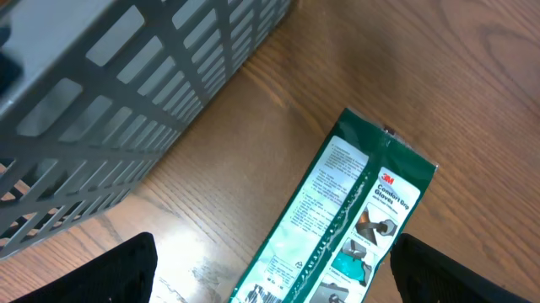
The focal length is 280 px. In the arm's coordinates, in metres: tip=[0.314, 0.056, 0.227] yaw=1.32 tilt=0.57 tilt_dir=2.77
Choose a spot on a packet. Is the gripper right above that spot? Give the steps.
Packet: at (359, 193)
Going straight down, the gripper lands at: (255, 201)
Offset right in the image ≈ 0.124 m
Offset up in the image ≈ 0.012 m
Image right, in the arm's axes = (cos(yaw), sin(yaw)) = (cos(1.32), sin(1.32)) = (0.248, 0.969)
Image up, in the arm's axes = (-sin(yaw), cos(yaw)) = (-0.969, 0.248)
Move = offset right × image right + offset up × image up = 0.124 × (0.248, 0.969) + 0.012 × (-0.969, 0.248) = (0.019, 0.123) m
New position = tip + move = (0.314, 0.056) + (0.019, 0.123) = (0.333, 0.179) m
Distance to move = √(0.019² + 0.123²) = 0.124 m
Lined up (within 0.02 m)? 0.124 ≥ 0.02, so no
